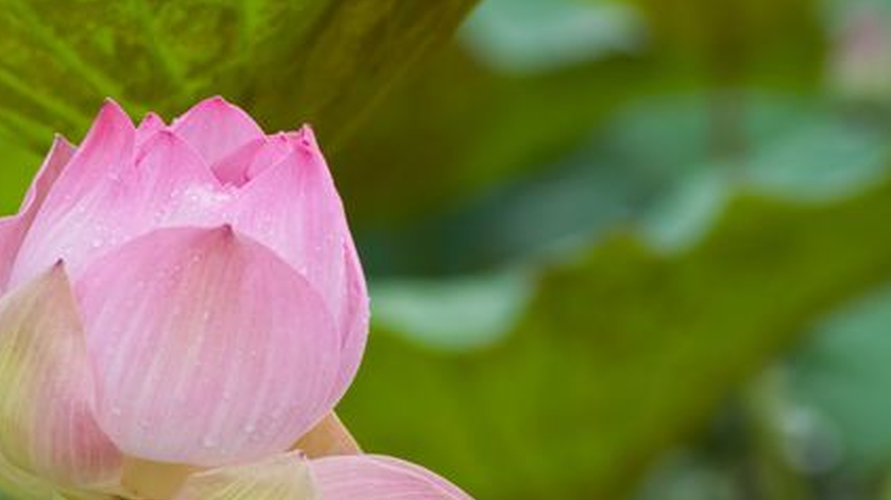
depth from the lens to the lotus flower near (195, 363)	0.804 meters.
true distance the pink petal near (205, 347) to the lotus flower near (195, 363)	0.005 meters.
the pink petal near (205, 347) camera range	0.804 meters.
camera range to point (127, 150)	0.826 meters.
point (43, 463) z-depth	0.816 meters.
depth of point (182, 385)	0.802 meters.
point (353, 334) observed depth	0.833 meters.
